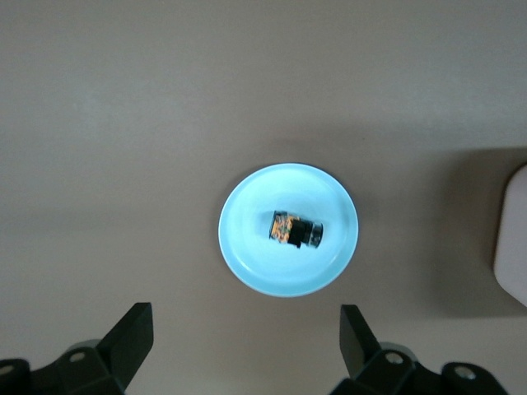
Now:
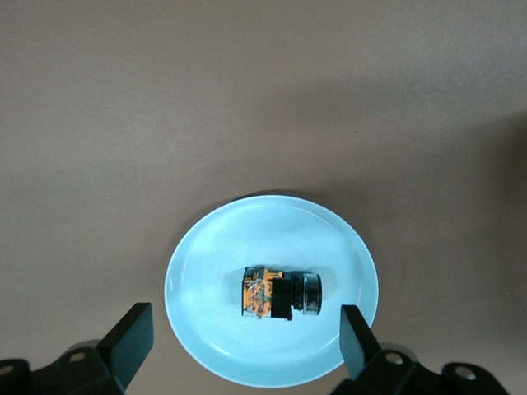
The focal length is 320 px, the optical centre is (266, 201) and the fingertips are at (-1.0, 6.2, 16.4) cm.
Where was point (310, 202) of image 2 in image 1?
[327, 174]
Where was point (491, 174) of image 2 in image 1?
[441, 184]
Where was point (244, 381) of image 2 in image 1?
[261, 289]
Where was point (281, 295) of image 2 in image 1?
[297, 230]
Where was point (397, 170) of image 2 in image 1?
[384, 167]
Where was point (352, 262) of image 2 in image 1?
[343, 221]
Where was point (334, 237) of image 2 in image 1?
[335, 202]
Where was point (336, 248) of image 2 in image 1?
[335, 210]
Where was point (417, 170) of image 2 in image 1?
[396, 170]
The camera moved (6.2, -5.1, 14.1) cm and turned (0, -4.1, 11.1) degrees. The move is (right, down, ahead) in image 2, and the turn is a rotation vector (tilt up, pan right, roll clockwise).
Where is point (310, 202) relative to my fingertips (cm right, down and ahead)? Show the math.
In image 1: (327, 174)
Lens distortion: small
Without the rotation = (327, 174) rotated by (0, 4.1, -11.1) degrees = (344, 160)
Disparity in y = 160 - 202 = -42 px
Pixels from centre = 160 - 201 = -41 px
Depth = (focal length * move down - pixels from centre * move ahead) / disparity = (320 * (-5.1) - (-41) * 14.1) / (-42) = (-1632 - (-578.1)) / (-42) = -1053.9 / (-42) = 25.1 cm
Right of the camera = (x - centre x) * depth / focal length = (310 - 266) * 25.1 / 320 = 3.5 cm
Down from the camera = (y - centre y) * depth / focal length = (202 - 201) * 25.1 / 320 = 0.1 cm
Offset = (right, down, depth) - fingertips = (3.5, 0.1, 25.1) - (-1.0, 6.2, 16.4) = (4.5, -6.1, 8.7) cm
If I closed now, would that point be between the fingertips? no
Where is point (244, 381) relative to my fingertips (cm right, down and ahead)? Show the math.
In image 1: (261, 289)
Lens distortion: small
Without the rotation = (261, 289) rotated by (0, 4.1, -11.1) degrees = (301, 286)
Disparity in y = 286 - 381 = -95 px
Pixels from centre = 286 - 201 = 85 px
Depth = (focal length * move down - pixels from centre * move ahead) / disparity = (320 * (-5.1) - 85 * 14.1) / (-95) = (-1632 - 1198.5) / (-95) = -2830.5 / (-95) = 29.8 cm
Right of the camera ≈ -2.0 cm
Down from the camera ≈ 17.0 cm
Offset = (right, down, depth) - fingertips = (-2.0, 17.0, 29.8) - (-1.0, 6.2, 16.4) = (-1.0, 10.8, 13.4) cm
If I closed now, would that point be between the fingertips? no
